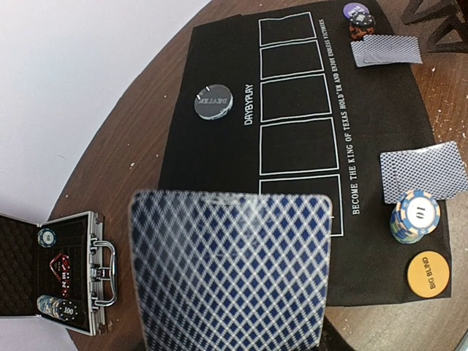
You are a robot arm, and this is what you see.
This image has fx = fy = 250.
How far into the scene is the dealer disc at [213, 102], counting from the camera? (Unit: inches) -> Depth: 13.9 inches.
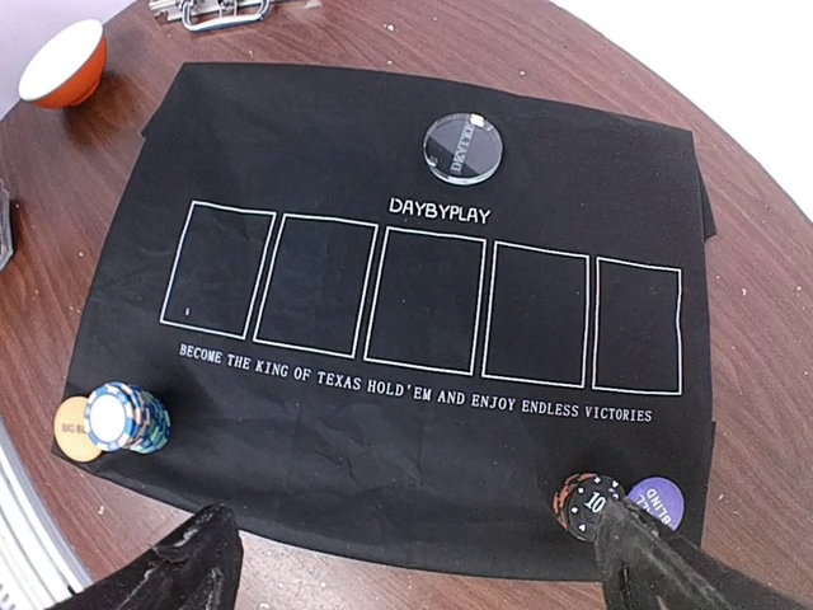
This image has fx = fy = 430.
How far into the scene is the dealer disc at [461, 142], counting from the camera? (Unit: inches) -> Depth: 12.3 inches.
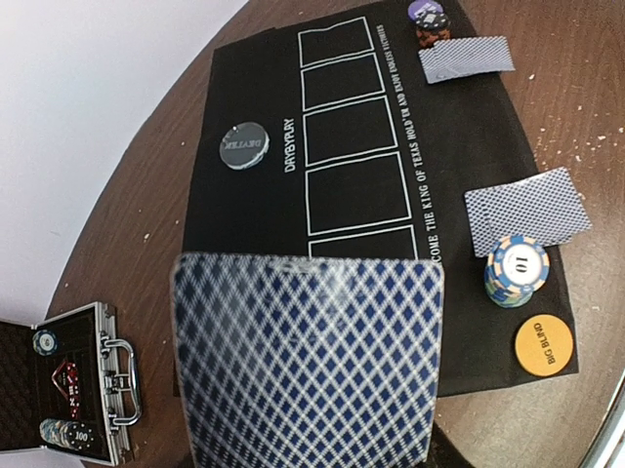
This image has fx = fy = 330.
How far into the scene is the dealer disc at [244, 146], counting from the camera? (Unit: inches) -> Depth: 14.1 inches.
